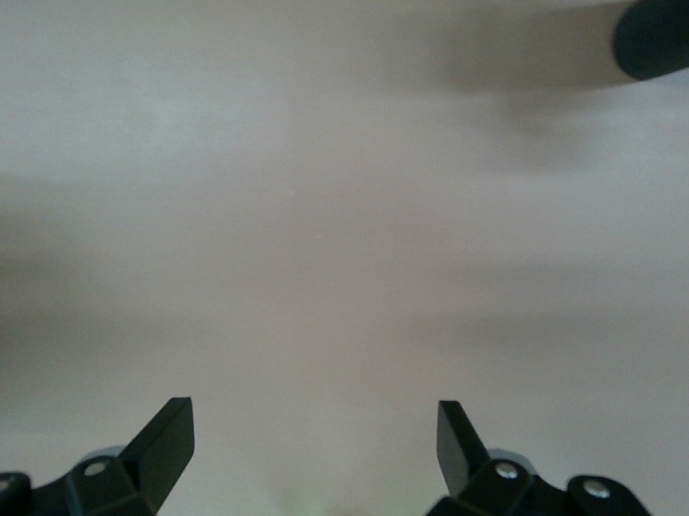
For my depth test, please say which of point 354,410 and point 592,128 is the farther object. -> point 354,410
